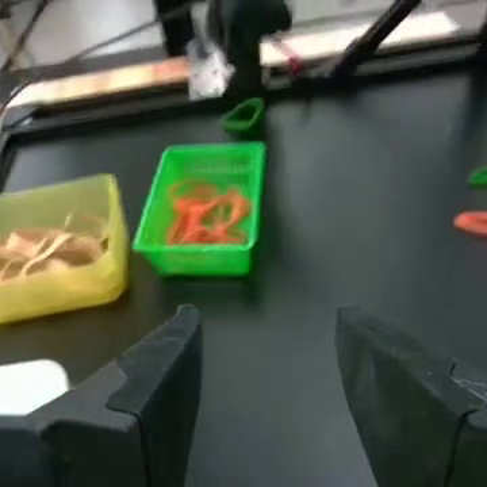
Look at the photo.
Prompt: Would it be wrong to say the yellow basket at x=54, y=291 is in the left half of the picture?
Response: No.

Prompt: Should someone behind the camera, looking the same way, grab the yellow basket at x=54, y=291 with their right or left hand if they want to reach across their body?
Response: Right.

